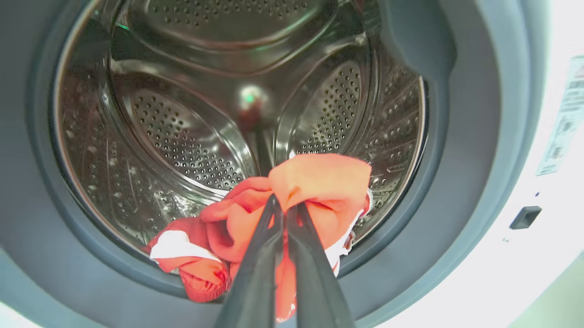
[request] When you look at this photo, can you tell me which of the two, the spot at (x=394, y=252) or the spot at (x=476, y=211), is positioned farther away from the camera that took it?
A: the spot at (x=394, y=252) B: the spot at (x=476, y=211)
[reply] A
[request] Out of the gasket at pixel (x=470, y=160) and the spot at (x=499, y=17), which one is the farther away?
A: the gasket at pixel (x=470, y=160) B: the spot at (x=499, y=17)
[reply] A
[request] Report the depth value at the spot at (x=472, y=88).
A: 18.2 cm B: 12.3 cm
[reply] B
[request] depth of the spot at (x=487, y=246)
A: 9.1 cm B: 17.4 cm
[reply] B
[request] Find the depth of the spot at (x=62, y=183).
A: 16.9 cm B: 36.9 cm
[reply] A
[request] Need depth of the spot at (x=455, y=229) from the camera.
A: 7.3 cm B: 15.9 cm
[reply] B
